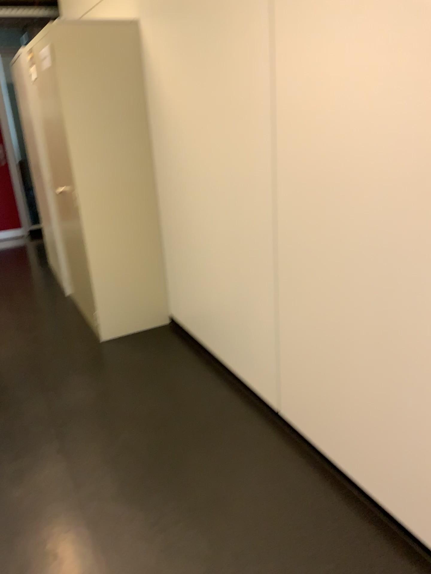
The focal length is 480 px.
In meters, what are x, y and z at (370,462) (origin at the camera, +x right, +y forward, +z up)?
(0.56, 1.71, -0.65)

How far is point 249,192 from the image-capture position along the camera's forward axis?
6.81 feet

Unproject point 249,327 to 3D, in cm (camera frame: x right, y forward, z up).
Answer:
(17, 236, -23)

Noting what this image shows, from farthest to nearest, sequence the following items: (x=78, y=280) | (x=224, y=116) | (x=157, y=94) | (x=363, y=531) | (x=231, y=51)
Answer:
(x=78, y=280)
(x=157, y=94)
(x=224, y=116)
(x=231, y=51)
(x=363, y=531)

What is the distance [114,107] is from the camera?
2.82m

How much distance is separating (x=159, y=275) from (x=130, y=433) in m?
1.28

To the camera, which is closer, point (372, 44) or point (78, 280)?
point (372, 44)

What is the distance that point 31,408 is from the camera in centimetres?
250

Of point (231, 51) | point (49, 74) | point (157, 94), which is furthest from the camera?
point (49, 74)

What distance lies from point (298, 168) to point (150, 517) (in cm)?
140

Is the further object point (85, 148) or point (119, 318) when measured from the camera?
point (119, 318)

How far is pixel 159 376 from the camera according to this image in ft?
8.93

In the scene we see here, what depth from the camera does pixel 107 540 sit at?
1690 mm

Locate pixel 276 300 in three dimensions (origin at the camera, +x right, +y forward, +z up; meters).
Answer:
(0.27, 2.07, -0.09)

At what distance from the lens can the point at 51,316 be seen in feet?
11.9

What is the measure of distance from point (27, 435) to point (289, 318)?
4.52ft

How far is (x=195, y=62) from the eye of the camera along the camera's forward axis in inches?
89.3

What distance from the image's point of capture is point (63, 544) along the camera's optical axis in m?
1.68

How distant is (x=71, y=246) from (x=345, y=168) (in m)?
2.48

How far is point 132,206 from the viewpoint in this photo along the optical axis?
3035 millimetres

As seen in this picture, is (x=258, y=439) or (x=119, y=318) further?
(x=119, y=318)

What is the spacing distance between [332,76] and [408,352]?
0.87 m

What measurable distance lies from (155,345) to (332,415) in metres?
1.49
